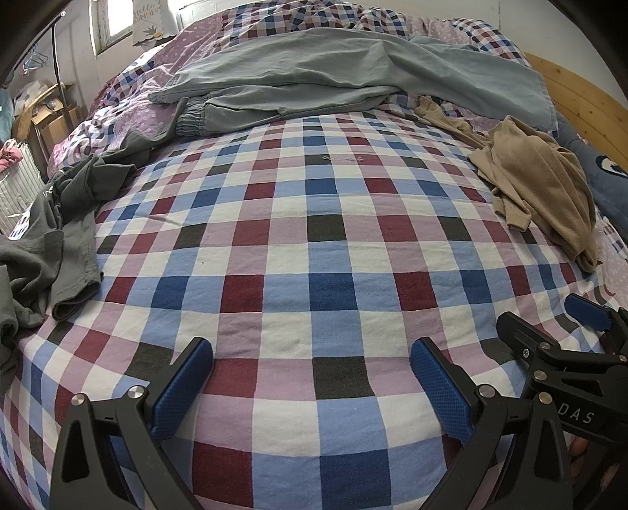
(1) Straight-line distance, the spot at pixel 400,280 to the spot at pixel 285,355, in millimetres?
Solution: 77
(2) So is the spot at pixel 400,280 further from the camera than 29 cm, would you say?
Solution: No
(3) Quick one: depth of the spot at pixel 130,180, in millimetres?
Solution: 244
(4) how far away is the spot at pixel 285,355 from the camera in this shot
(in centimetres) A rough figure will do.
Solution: 11
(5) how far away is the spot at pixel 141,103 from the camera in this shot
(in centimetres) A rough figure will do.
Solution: 33
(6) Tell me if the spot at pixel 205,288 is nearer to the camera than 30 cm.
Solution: Yes
